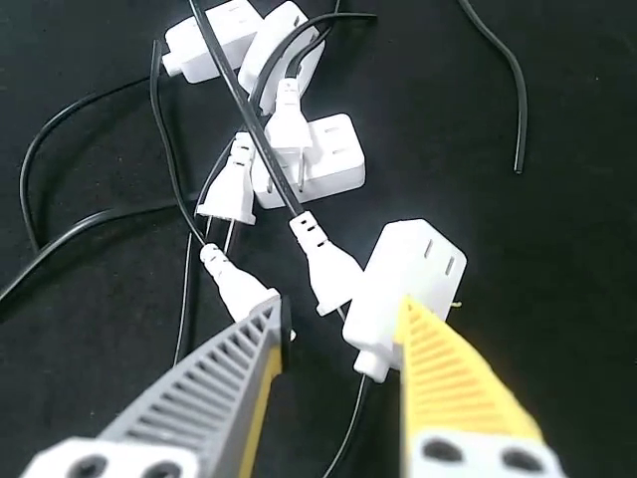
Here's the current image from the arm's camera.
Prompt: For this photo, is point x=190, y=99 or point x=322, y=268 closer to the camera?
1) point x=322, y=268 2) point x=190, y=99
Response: 1)

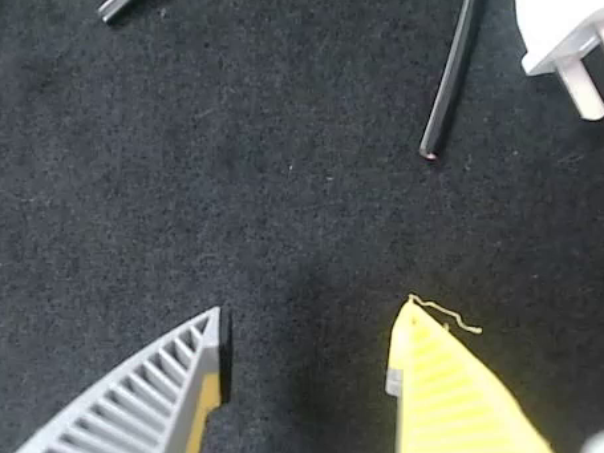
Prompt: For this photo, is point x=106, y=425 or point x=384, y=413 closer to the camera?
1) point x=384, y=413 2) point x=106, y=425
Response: 2)

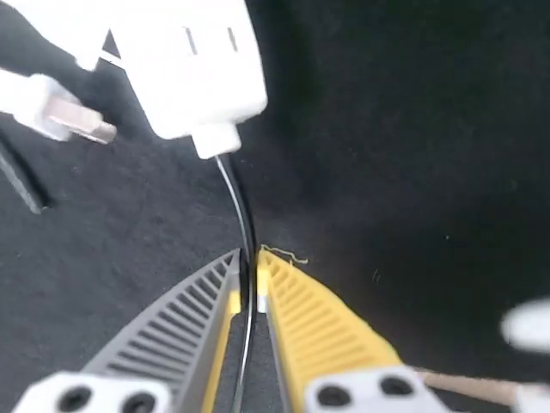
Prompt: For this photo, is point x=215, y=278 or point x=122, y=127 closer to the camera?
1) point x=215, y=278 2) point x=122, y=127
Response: 1)

